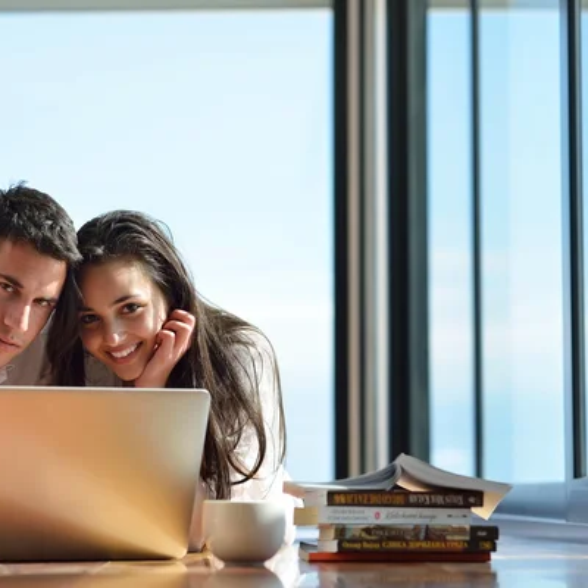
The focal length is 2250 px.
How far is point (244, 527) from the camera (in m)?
2.576
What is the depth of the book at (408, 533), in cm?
260.9
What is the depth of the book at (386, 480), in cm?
262.6
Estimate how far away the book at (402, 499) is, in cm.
259.8
